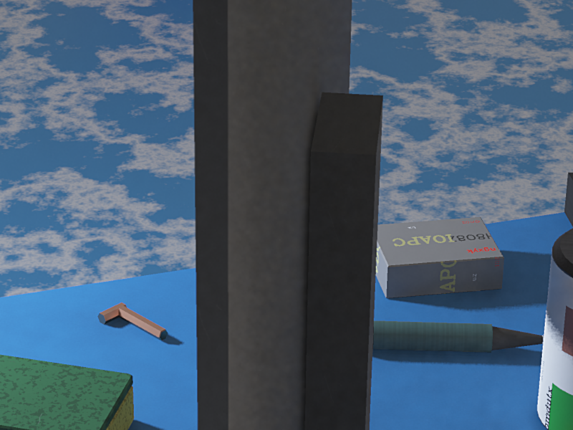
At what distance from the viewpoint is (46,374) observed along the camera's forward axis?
103.0cm

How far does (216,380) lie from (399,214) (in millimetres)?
2136

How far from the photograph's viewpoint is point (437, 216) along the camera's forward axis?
2597 mm

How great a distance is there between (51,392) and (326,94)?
32.6 centimetres

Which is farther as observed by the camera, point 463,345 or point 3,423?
point 463,345

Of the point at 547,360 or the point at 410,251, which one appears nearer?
the point at 547,360

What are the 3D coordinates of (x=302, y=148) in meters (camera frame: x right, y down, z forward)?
(0.006, -0.024, 0.689)

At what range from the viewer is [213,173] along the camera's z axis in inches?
17.44

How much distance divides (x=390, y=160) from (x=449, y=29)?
0.521 metres

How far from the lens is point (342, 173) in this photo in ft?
2.350

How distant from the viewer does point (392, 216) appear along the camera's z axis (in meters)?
2.593

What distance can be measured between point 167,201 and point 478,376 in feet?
5.138

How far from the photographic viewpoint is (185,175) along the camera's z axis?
2697 mm

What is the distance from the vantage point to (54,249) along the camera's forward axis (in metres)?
2.498

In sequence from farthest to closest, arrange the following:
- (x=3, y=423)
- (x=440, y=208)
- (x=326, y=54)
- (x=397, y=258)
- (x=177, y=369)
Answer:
(x=440, y=208) > (x=397, y=258) > (x=177, y=369) > (x=3, y=423) > (x=326, y=54)

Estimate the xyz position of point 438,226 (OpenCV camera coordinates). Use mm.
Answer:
(98, 7, 1201)

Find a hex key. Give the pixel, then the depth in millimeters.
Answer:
[132, 319], 1130 millimeters

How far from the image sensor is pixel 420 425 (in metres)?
1.044
